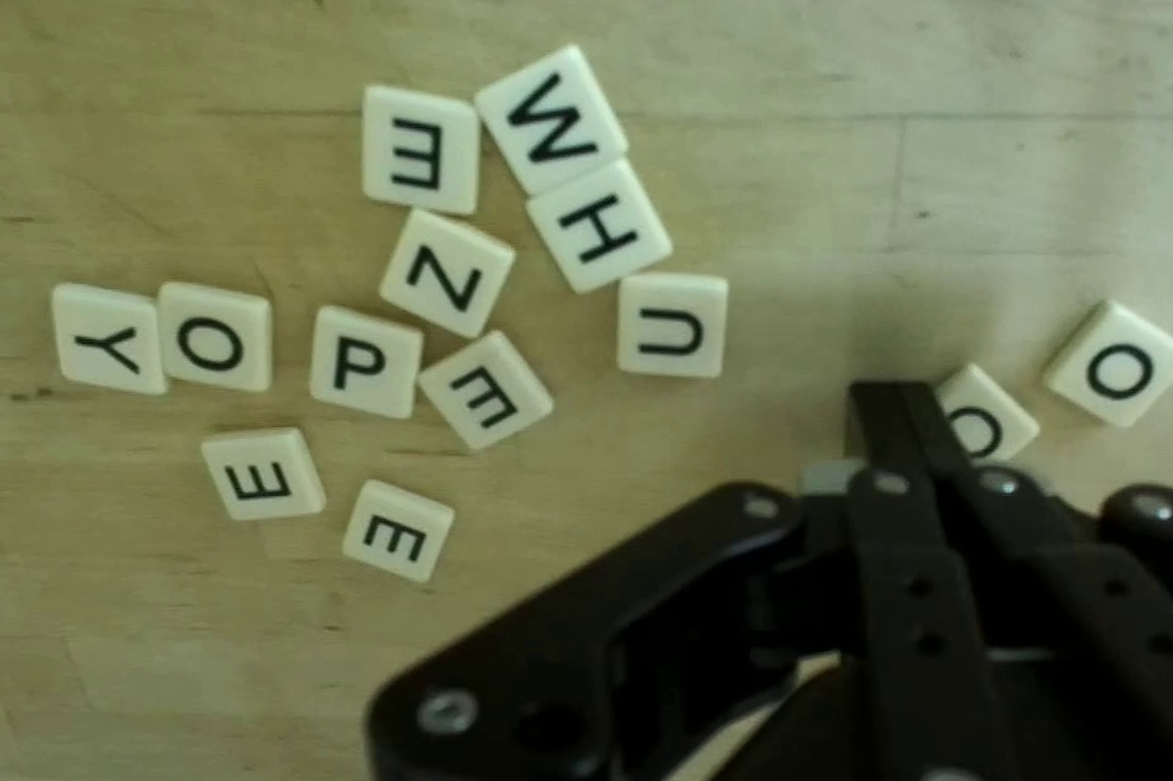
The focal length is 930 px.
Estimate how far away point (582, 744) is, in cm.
8.7
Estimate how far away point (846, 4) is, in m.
0.144
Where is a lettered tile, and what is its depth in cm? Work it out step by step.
Pixel: (104, 318)
Edges: (56, 338), (159, 338)
Size in the image = 159 − 56 = 103 px
Physical size ≈ 1.9 cm
Depth = focal length × physical size / size in the image = 930 × 1.9 / 103 = 17.2 cm
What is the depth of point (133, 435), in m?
0.183
